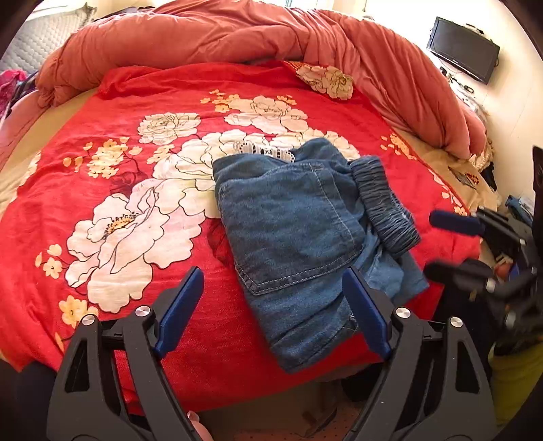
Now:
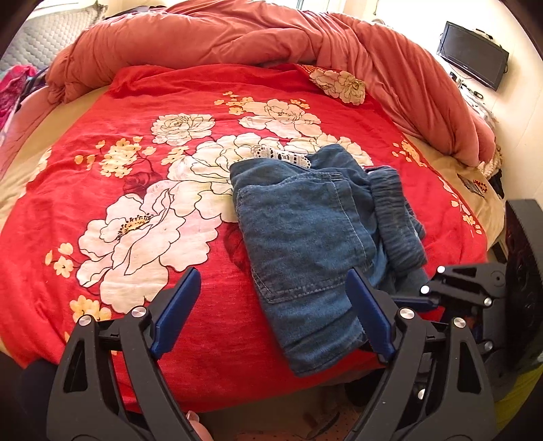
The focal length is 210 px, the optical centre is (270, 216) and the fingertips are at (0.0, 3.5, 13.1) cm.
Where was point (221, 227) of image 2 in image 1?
[204, 223]
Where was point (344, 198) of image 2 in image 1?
[327, 186]
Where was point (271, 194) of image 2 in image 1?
[252, 186]
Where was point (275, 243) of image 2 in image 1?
[257, 234]
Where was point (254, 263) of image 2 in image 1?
[237, 256]
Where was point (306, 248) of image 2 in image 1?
[289, 238]
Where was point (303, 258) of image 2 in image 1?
[286, 248]
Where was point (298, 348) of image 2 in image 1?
[284, 341]
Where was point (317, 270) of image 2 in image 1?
[302, 259]
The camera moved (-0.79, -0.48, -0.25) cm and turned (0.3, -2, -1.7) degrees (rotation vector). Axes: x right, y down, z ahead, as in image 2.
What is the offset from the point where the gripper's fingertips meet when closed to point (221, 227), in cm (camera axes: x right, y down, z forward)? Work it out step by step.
Match in image 1: (204, 223)
Lens distortion: small
Corrected for the turn = (204, 223) rotated by (-0.3, 2, 1.7) degrees = (212, 222)
Disparity in x = 212 - 221 = -9 px, too small to triangulate
Depth by eye ~ 18.6 cm
Right of the camera ~ -4.5 cm
Down from the camera ~ 1.0 cm
Offset = (right, down, depth) - fingertips = (-4.5, 1.0, 18.6) - (0.0, 3.5, 13.1) = (-4.5, -2.5, 5.5) cm
Between the fingers? no
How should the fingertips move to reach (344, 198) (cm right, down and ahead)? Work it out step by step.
Match in image 1: (327, 186)
Lens distortion: small
Corrected for the turn = (327, 186) rotated by (-0.3, 2, 1.7) degrees = (336, 189)
Disparity in y = 189 - 198 = -9 px, too small to triangulate
Depth by eye ~ 17.0 cm
Right of the camera ~ 6.3 cm
Down from the camera ~ -1.6 cm
Offset = (right, down, depth) - fingertips = (6.3, -1.6, 17.0) - (0.0, 3.5, 13.1) = (6.3, -5.1, 3.9) cm
Between the fingers? no
